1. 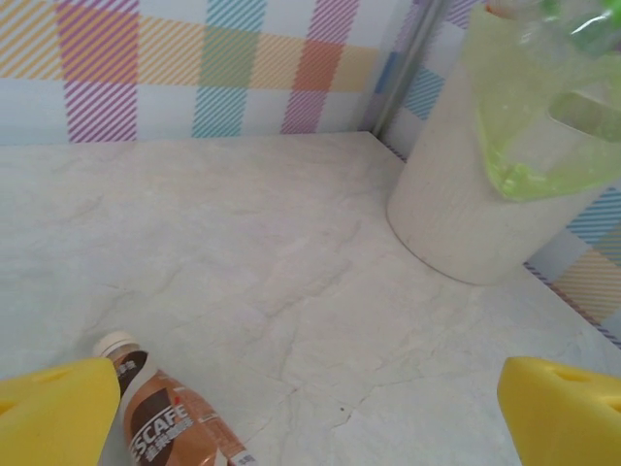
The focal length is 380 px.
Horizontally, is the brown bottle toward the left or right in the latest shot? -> left
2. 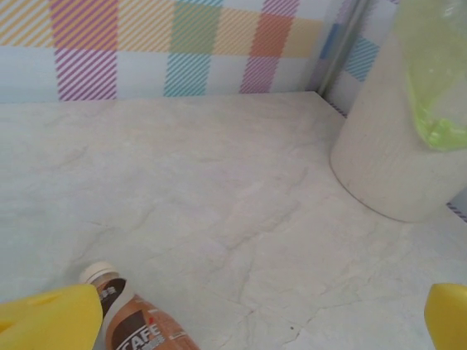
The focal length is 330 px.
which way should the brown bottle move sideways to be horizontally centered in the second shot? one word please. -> right
